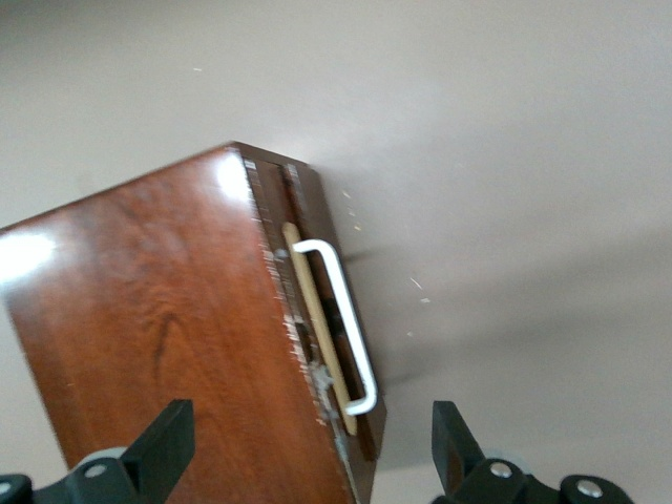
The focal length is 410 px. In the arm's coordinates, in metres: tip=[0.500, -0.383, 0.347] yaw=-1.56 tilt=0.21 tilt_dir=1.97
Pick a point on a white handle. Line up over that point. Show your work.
White handle: at (360, 406)
Spot straight below the gripper: (385, 259)
Offset right in the image: about -0.009 m
Offset up in the image: about -0.107 m
Image right, in the arm's axes = (cos(yaw), sin(yaw)) = (cos(-1.56), sin(-1.56)) = (0.011, -1.000)
Image up, in the arm's axes = (-sin(yaw), cos(yaw)) = (1.000, 0.011)
Move = offset right * image right + offset up * image up = -0.009 * (0.011, -1.000) + (-0.107) * (1.000, 0.011) = (-0.107, 0.008) m
New position = tip + move = (0.500, -0.383) + (-0.107, 0.008) = (0.393, -0.375) m
Length of the move = sqrt((-0.107)^2 + 0.008^2) = 0.107 m
Lined up to begin with (within 0.02 m)? 0.107 >= 0.02, so no
